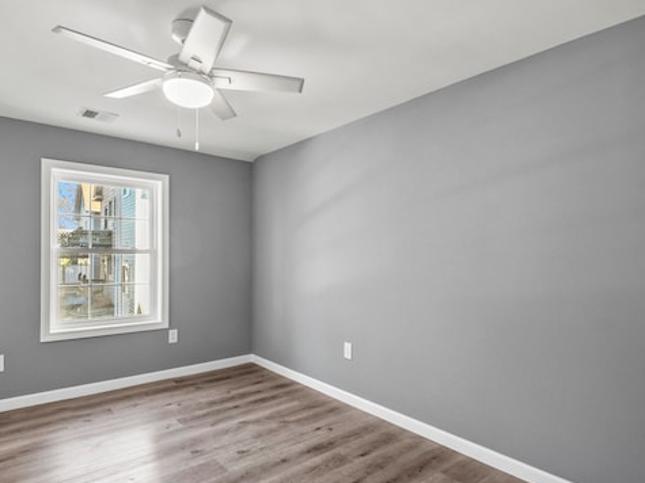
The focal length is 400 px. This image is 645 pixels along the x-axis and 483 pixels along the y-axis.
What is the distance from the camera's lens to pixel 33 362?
3285 millimetres

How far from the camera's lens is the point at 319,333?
3757 millimetres

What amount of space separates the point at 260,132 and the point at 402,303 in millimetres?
2034

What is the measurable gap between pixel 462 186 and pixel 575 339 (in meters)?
1.10

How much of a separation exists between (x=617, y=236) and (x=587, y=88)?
79cm

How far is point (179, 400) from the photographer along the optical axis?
3.41 meters

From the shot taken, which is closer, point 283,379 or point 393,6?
point 393,6

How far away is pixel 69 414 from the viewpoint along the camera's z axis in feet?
10.2

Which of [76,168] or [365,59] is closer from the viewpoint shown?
[365,59]

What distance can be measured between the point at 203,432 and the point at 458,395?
1.78 m

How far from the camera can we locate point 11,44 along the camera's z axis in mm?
2164

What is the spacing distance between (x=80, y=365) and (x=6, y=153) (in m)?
1.89

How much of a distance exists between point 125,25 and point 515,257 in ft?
8.05

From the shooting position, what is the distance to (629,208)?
1985 millimetres

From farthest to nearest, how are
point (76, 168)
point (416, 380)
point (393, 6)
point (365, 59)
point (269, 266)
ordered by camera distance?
point (269, 266) → point (76, 168) → point (416, 380) → point (365, 59) → point (393, 6)

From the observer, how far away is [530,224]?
2.33m

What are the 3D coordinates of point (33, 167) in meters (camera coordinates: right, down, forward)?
(-2.44, -0.62, 3.32)

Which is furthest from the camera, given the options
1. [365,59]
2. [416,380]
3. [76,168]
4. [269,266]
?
[269,266]

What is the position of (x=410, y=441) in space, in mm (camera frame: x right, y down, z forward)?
(598, 1367, 2743)

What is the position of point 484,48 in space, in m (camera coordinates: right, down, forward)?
(0.90, -1.08, 2.28)

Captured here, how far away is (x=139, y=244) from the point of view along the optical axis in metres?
4.02

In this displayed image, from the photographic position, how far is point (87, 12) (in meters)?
1.89

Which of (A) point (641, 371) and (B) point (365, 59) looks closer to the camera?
(A) point (641, 371)
